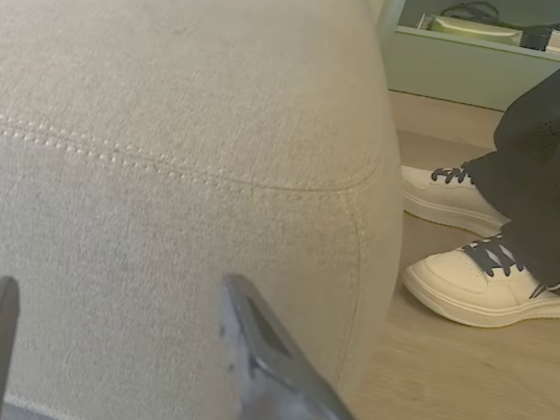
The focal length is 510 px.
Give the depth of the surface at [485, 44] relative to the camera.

About 159.0 centimeters

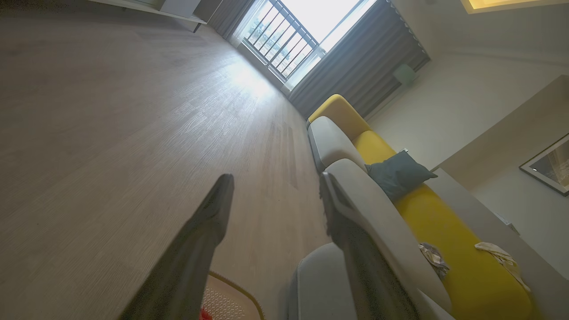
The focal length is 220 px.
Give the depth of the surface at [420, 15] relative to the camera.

About 315.5 centimeters

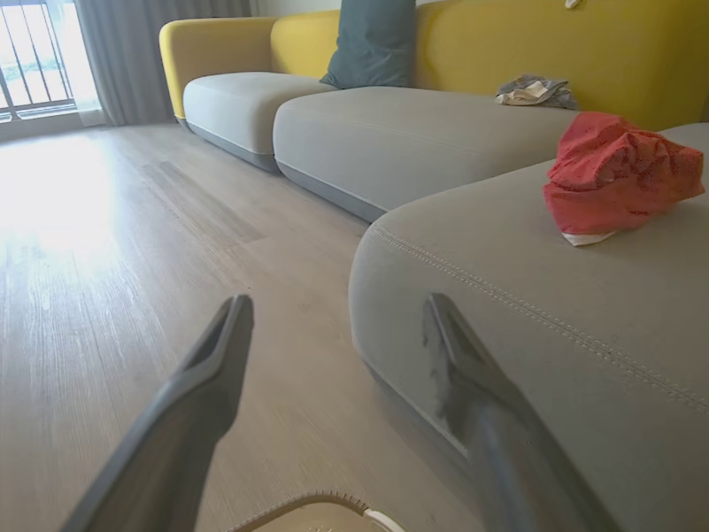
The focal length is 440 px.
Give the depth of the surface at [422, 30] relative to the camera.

About 167.4 centimeters

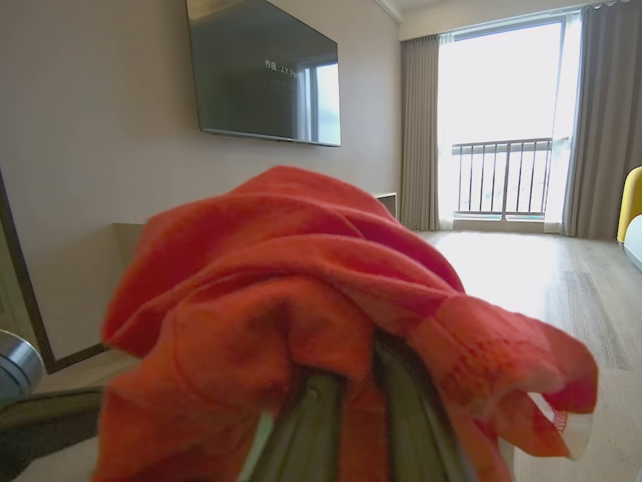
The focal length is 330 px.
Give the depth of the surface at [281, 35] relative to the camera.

About 193.5 centimeters

